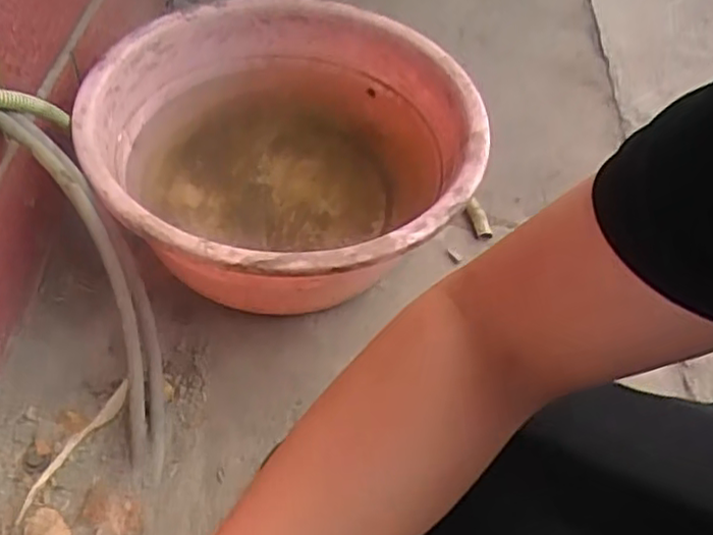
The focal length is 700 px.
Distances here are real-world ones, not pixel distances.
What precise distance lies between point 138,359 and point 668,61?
3.263 feet

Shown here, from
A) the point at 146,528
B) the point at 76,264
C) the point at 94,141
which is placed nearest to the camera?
the point at 146,528

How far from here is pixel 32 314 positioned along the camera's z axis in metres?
0.78

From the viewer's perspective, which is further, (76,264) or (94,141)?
(76,264)

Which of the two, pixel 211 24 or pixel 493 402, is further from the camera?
pixel 211 24

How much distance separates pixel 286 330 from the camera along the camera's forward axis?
831 mm

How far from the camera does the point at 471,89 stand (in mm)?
827

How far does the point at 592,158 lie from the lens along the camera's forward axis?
1126mm

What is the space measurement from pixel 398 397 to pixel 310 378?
0.46 meters

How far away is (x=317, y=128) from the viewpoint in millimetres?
932

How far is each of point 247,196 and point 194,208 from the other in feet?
0.23

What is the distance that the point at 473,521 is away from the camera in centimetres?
38.3

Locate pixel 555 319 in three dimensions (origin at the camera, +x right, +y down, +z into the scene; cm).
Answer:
(8.9, 2.3, 33.0)

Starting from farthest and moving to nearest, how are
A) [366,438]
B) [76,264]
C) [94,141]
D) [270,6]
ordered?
1. [270,6]
2. [76,264]
3. [94,141]
4. [366,438]

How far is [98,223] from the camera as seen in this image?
669mm

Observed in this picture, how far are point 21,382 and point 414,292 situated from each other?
1.578 ft

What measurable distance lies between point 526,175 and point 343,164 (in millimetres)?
324

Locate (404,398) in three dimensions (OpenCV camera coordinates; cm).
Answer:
(2.3, 6.5, 35.4)

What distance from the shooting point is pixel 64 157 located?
2.196 feet

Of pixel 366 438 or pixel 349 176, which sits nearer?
pixel 366 438

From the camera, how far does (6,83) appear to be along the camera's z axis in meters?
0.67

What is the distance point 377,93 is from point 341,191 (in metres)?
0.16

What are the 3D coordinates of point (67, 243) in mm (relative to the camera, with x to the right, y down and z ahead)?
(-349, -29, 815)
